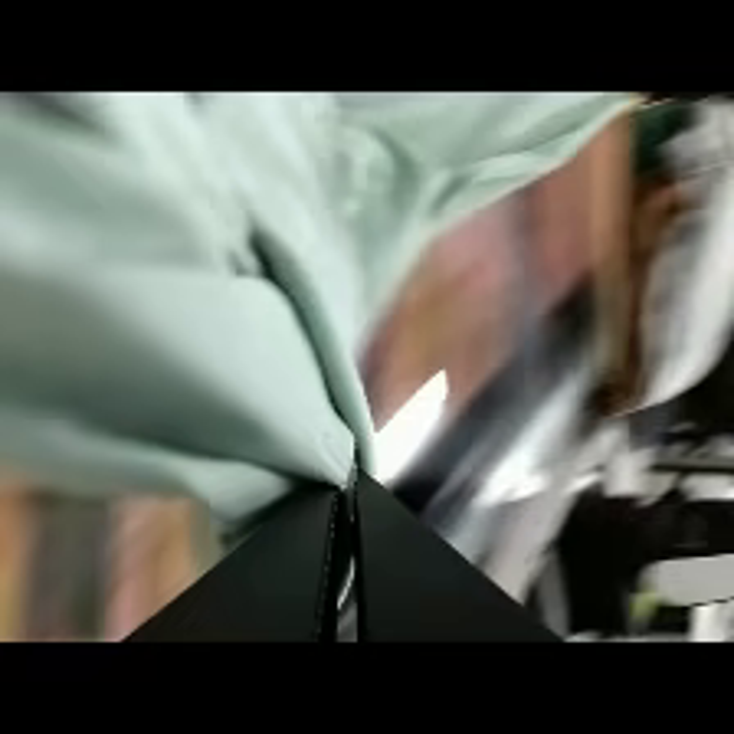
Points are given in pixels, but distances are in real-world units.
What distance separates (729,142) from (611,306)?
204 mm

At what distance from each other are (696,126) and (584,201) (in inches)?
5.10

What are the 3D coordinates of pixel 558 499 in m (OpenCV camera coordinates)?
(0.234, 0.130, 0.851)

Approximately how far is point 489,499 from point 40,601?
0.460m

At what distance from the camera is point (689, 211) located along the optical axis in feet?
2.677

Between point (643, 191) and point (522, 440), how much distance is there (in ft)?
0.983

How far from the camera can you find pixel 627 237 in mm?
853

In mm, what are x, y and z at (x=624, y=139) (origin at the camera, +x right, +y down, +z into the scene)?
(295, -252, 822)

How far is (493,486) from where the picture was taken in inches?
28.83

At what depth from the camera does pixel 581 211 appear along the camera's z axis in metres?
0.838

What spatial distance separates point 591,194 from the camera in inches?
32.36

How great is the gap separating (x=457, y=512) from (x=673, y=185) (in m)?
0.426

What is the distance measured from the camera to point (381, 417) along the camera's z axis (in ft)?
1.905

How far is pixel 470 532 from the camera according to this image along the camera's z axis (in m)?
0.695

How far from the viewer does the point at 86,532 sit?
1.224ft

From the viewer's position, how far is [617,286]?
88.1 cm

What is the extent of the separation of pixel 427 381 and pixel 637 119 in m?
0.399

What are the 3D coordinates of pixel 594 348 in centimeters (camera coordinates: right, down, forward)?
(29.6, -3.6, 92.3)
